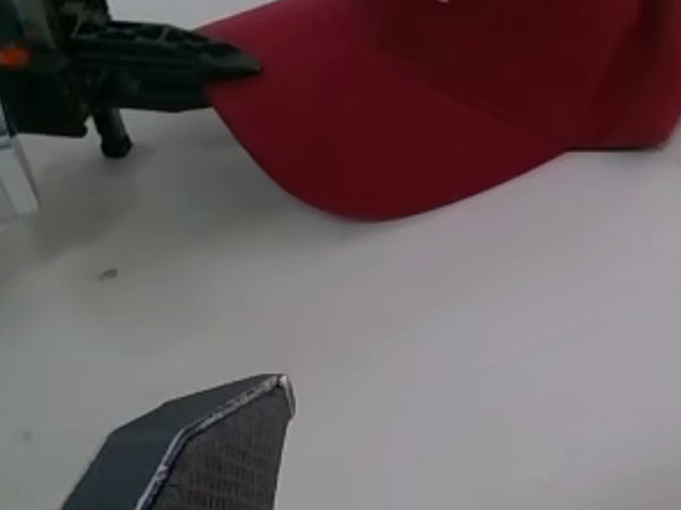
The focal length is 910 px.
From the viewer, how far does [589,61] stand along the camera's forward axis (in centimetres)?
40.9

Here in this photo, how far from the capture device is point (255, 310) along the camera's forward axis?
0.376 m

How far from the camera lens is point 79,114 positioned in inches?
16.43

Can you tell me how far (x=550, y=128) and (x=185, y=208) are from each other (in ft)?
0.561

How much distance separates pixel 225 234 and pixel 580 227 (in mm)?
156

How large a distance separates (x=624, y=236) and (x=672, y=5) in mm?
124

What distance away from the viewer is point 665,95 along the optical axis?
16.16 inches

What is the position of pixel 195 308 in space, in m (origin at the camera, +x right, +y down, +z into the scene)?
(-0.058, 0.022, 0.383)

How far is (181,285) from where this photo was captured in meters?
0.394

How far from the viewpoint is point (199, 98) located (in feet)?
1.411

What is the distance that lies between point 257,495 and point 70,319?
314 mm

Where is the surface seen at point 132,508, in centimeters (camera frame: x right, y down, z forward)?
(-1.5, 1.9, 6.9)

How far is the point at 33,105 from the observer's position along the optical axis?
0.411 meters

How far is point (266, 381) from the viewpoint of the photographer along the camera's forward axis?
0.095 metres

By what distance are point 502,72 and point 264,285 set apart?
144mm

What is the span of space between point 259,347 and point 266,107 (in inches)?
4.72

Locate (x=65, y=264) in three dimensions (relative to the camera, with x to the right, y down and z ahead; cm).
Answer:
(-11.7, 0.5, 41.7)

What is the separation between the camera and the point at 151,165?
1.525 ft
